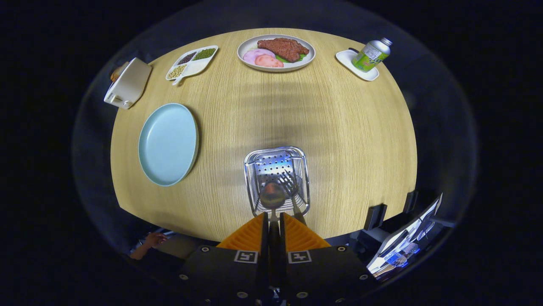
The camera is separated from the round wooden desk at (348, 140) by 10 inches.
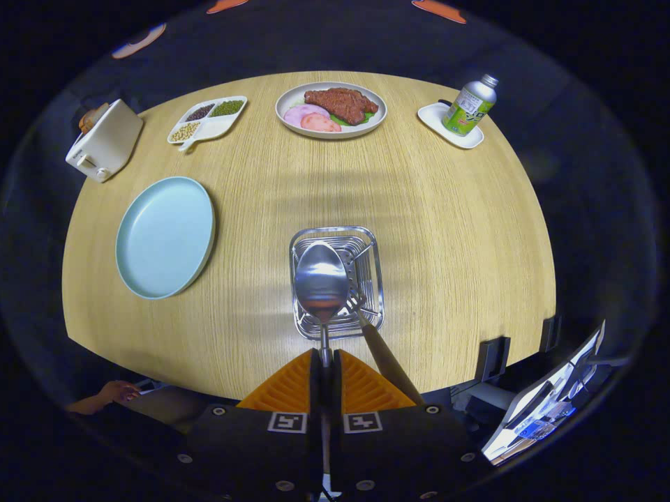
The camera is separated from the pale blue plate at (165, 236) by 11 inches.
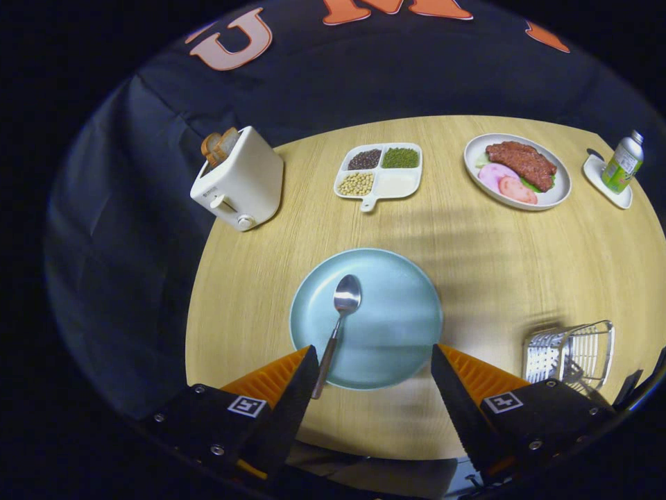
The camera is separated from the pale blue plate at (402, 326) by 10 inches.
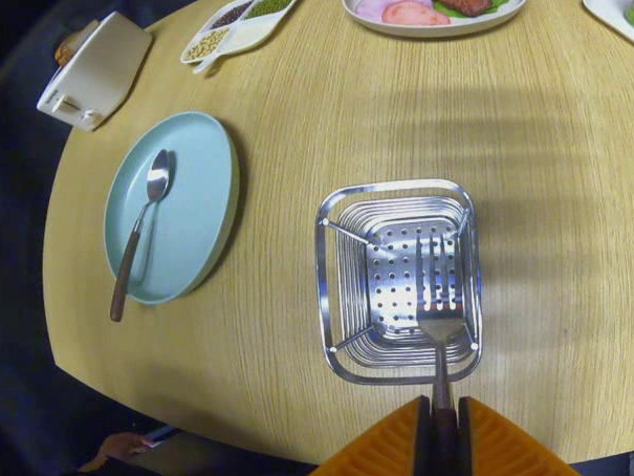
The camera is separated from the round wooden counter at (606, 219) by 7 inches.
